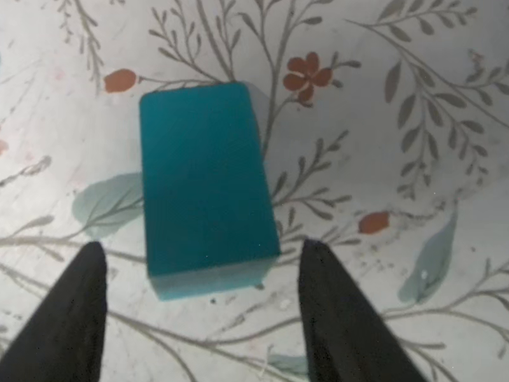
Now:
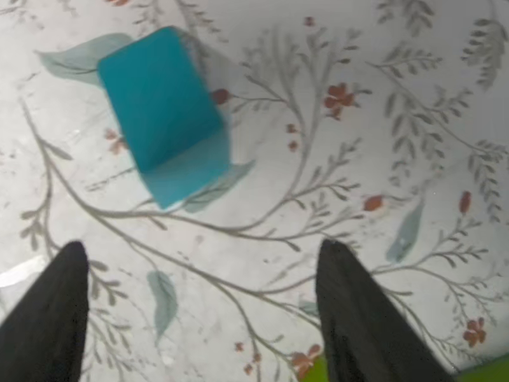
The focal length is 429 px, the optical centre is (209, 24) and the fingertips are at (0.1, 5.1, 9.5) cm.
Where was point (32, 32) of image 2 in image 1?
out of view
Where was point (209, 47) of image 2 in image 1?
[98, 11]
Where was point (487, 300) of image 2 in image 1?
out of view
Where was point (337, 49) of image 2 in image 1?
[300, 4]
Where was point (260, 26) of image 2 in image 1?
out of view
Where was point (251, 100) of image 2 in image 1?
[170, 84]
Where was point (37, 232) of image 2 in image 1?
out of view
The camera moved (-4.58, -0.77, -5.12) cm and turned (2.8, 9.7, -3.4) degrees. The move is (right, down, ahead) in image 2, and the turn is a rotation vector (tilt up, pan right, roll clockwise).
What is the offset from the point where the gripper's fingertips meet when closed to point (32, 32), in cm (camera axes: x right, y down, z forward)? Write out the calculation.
In image 1: out of view, so can't triangulate
Depth ≈ 13.6 cm
Right of the camera = (x - centre x) × depth / focal length = (32 - 209) × 13.6 / 429 = -5.6 cm
Down from the camera = (y - centre y) × depth / focal length = (32 - 24) × 13.6 / 429 = 0.3 cm
From the fingertips = (right, down, depth) - fingertips = (-5.6, 0.3, 13.6) - (0.1, 5.1, 9.5) = (-5.7, -4.8, 4.1) cm
Would closing now pinch that exact spot? no
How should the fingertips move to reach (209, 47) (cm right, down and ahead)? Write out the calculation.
In image 1: (98, 11)
Lens distortion: small
Corrected for the turn = (98, 11) rotated by (-2.8, -9.7, 3.4) degrees = (17, 23)
Shift in x = 17 - 209 = -192 px
Pixels from centre = 17 - 209 = -192 px
Depth = (focal length × move right - pixels from centre × move ahead) / shift = (429 × (-4.58) - (-192) × (-5.12)) / (-192) = (-1964.82 - 983.04) / (-192) = -2947.86 / (-192) = 15.4 cm
Right of the camera = (x - centre x) × depth / focal length = (209 - 209) × 15.4 / 429 = 0.0 cm
Down from the camera = (y - centre y) × depth / focal length = (47 - 24) × 15.4 / 429 = 0.8 cm
From the fingertips = (right, down, depth) - fingertips = (0.0, 0.8, 15.4) - (0.1, 5.1, 9.5) = (-0.1, -4.3, 5.9) cm
Would closing now pinch that exact spot? no
